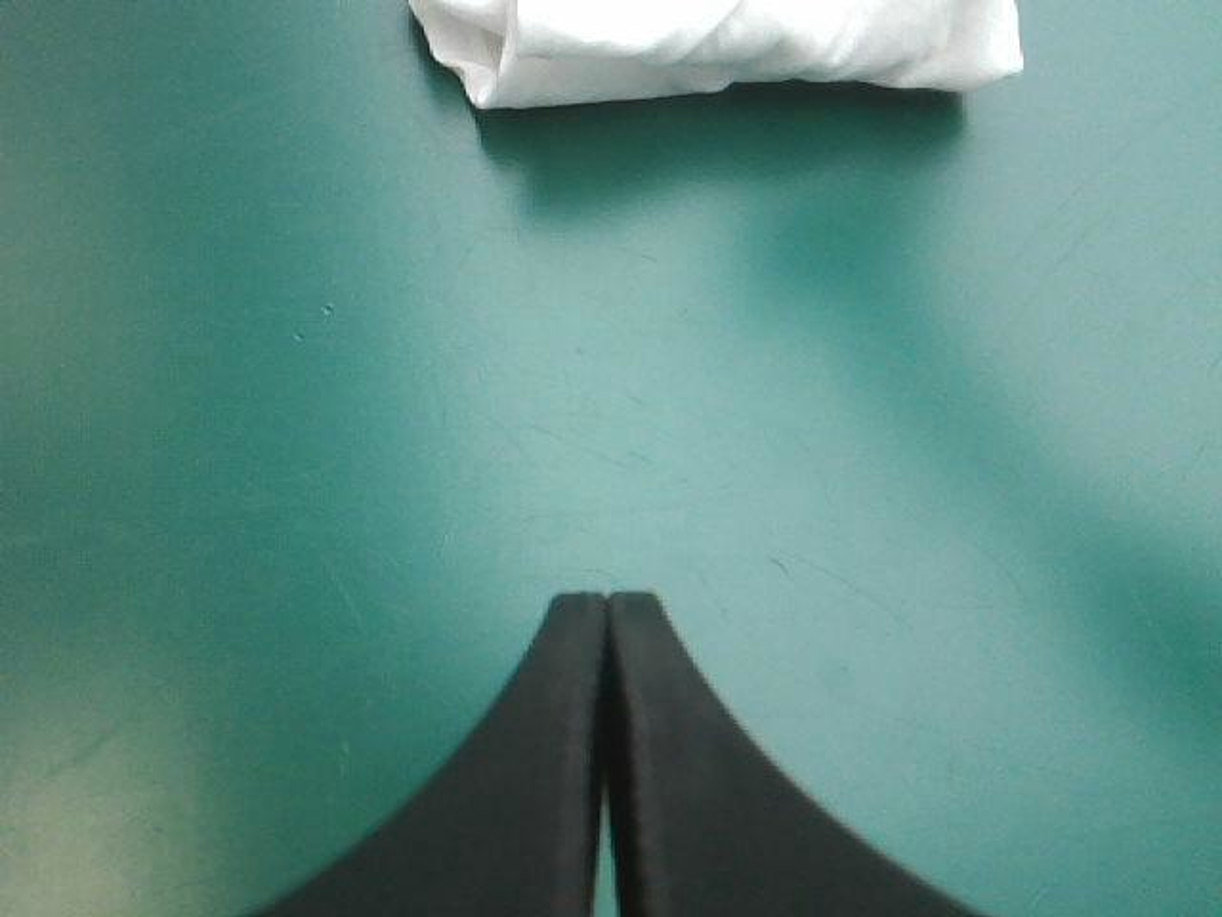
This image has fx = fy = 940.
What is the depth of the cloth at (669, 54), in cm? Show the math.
Real size ≈ 21.6 cm
Edge pixels: (434, 54), (1020, 54)
Size in pixels = 1020 - 434 = 586 px
Depth = focal length * real size / size in pixels = 940 * 21.6 / 586 = 34.6 cm
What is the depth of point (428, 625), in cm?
30.2
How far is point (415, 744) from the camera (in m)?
0.292
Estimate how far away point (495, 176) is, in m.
0.351
